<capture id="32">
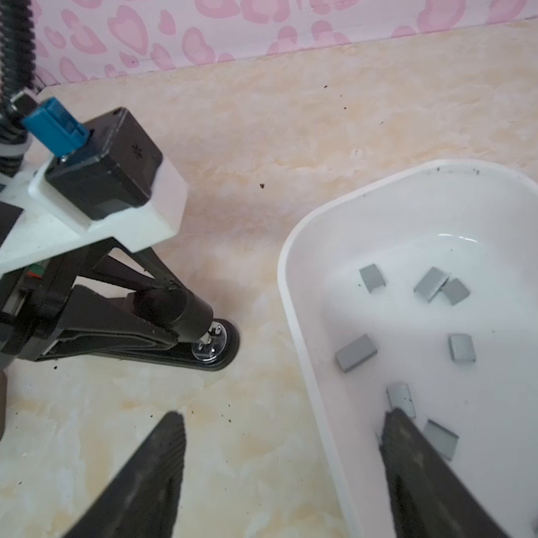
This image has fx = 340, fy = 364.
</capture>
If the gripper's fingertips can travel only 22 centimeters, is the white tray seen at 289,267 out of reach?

No

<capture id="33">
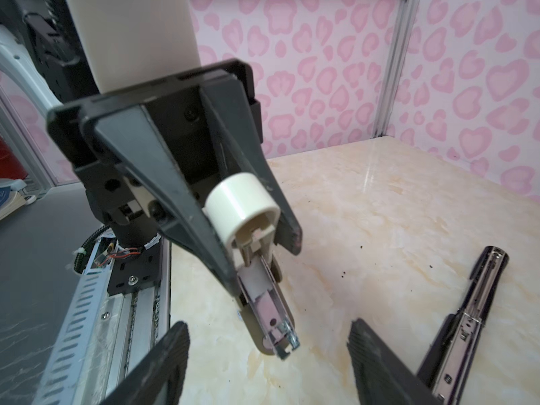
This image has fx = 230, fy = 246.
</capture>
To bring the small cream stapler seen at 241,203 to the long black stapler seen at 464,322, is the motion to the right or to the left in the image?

Right

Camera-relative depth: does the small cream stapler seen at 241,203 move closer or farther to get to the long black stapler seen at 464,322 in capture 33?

Farther

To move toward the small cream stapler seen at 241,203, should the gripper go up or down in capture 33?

Up

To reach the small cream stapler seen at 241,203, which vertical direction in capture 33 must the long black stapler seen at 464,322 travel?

Up

